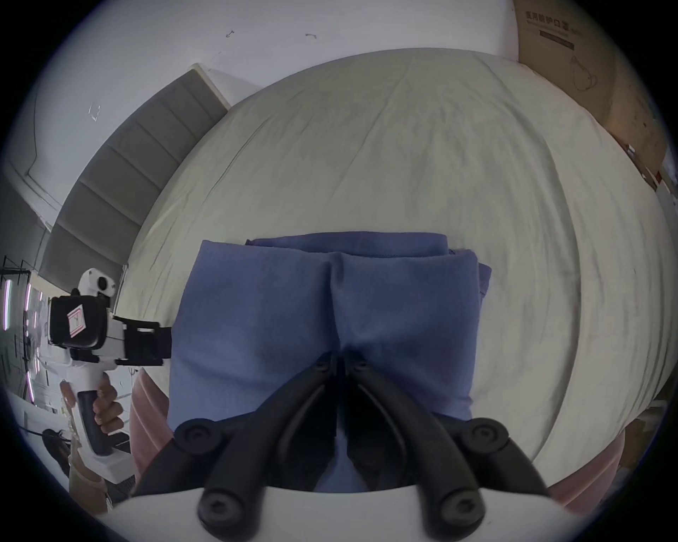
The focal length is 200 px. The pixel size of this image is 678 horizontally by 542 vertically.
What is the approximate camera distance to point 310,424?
2.42 inches

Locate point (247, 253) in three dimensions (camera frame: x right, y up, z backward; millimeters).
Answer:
(-70, 14, -143)

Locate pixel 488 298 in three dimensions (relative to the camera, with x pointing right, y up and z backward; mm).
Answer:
(94, -17, -104)

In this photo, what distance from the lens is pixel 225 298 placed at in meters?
0.136

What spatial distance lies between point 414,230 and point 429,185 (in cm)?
4.8

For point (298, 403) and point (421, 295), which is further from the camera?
point (421, 295)

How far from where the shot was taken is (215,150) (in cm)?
39.5

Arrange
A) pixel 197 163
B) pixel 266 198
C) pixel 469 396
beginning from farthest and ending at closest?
pixel 197 163 → pixel 266 198 → pixel 469 396

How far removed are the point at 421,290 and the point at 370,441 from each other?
0.082 meters

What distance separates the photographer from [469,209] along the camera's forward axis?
12.9cm

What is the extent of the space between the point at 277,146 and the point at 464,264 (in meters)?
0.294

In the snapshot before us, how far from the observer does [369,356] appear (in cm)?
10.6

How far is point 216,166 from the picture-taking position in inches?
12.92

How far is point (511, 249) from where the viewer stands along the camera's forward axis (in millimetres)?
107

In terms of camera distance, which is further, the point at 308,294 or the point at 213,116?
the point at 213,116

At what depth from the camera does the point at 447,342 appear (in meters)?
0.096

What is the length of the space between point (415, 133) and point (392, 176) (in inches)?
3.09

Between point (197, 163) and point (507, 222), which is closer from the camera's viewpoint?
point (507, 222)

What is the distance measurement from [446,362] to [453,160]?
172 millimetres

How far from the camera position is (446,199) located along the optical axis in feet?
0.454

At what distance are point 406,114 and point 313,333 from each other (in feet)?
0.905

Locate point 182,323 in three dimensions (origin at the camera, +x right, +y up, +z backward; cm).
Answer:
(-13.5, -4.5, -13.4)

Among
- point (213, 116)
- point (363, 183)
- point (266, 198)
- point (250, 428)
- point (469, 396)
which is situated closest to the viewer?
point (250, 428)
